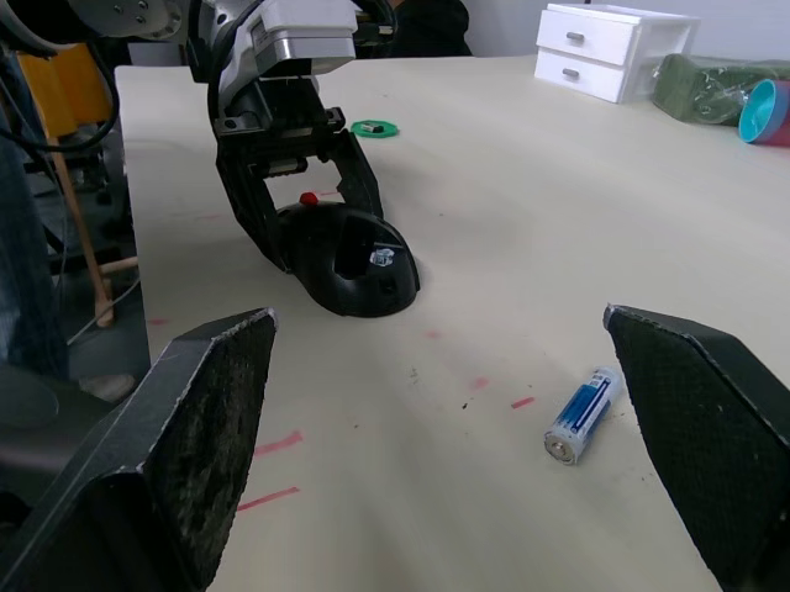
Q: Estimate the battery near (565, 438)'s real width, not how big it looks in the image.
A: Approx. 1.3 cm
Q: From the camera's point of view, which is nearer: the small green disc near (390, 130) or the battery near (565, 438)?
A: The battery
